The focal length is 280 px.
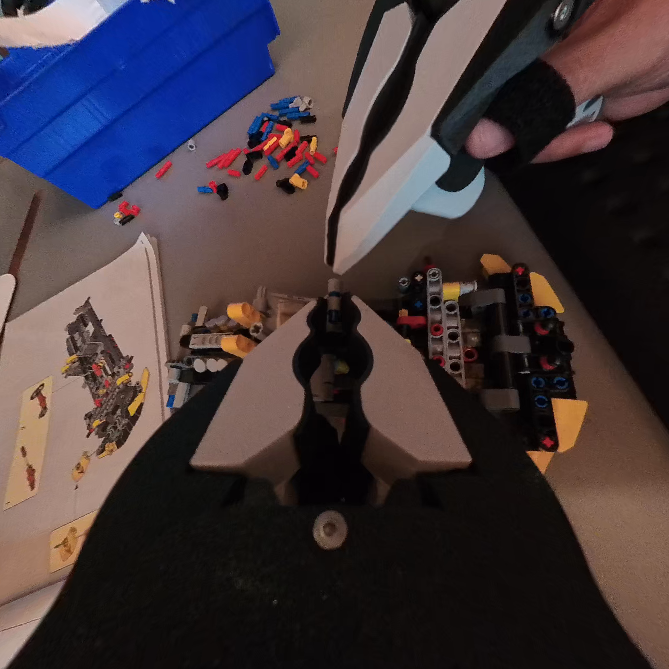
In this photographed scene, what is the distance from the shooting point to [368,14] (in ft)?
1.000

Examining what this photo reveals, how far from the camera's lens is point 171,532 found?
0.051 meters

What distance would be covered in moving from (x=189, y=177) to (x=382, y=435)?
34.0 cm

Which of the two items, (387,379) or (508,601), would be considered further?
(387,379)

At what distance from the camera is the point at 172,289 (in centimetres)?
24.4

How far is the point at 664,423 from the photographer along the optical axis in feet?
0.393

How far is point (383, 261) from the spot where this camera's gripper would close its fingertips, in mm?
62

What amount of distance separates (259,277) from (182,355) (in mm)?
83

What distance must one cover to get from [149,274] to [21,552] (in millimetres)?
218

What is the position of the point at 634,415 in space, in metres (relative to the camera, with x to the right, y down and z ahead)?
(0.134, 0.036, 0.125)

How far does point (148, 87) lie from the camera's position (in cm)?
27.1

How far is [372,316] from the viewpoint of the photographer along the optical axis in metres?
0.115

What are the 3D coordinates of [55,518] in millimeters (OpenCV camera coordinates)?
(-192, 126, 192)

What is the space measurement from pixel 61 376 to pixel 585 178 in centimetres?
40.0

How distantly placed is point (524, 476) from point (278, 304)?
0.127 meters

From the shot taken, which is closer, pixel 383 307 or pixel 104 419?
pixel 383 307

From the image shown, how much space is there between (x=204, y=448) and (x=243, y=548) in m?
0.027

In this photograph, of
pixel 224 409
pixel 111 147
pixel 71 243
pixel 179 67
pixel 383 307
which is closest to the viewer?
pixel 224 409

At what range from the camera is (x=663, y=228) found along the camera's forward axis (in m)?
0.129

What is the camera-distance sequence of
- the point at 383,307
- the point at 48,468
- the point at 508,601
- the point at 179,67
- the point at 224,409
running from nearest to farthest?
the point at 508,601 < the point at 224,409 < the point at 383,307 < the point at 48,468 < the point at 179,67

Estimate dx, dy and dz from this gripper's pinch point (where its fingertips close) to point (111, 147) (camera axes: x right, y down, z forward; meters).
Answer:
(-0.232, -0.180, 0.140)

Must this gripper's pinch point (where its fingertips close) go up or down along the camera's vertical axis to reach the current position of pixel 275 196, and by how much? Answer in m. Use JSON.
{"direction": "up", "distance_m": 0.107}

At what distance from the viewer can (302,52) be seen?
1.037 ft

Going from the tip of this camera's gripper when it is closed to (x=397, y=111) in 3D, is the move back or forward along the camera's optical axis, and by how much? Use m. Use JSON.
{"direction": "back", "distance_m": 0.040}

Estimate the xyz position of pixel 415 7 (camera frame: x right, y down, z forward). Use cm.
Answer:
(3.1, -12.5, 10.7)

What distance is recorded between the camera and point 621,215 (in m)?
0.136

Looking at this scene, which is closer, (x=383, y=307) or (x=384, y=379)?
(x=384, y=379)
